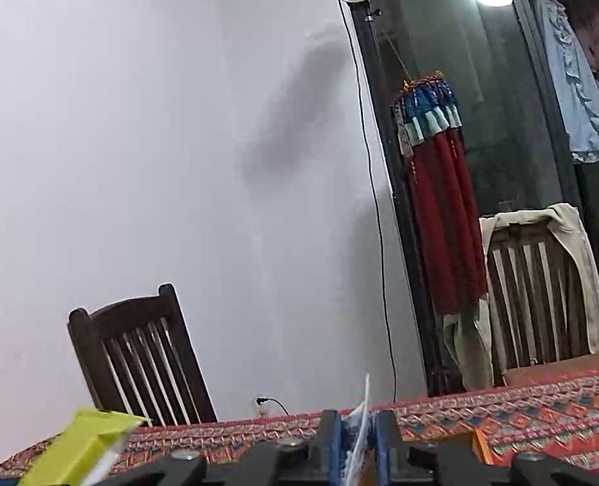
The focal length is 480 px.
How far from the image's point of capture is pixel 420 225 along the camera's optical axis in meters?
1.52

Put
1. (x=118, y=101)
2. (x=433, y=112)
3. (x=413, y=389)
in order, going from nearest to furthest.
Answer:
1. (x=118, y=101)
2. (x=433, y=112)
3. (x=413, y=389)

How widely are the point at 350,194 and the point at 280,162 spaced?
0.33 meters

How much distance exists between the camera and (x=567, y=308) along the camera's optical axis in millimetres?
1416

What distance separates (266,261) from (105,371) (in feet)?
3.64

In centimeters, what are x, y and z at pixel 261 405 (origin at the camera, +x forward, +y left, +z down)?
(171.0, 15.0, 60.1)

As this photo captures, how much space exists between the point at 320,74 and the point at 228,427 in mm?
1638

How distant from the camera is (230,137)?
6.507ft

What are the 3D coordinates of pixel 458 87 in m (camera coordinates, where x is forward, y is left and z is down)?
(1.952, -0.674, -0.705)

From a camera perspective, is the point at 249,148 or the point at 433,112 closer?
the point at 433,112

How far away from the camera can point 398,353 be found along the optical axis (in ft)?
6.29

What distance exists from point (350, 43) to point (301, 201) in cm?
72.5

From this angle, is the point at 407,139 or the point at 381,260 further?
the point at 381,260

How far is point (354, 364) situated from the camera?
76.83 inches

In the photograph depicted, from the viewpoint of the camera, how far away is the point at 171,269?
139.4 cm

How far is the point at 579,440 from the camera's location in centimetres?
39.4

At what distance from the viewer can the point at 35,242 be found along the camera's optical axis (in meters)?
0.91

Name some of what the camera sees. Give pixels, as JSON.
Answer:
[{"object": "thin sachet", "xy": [355, 449]}]
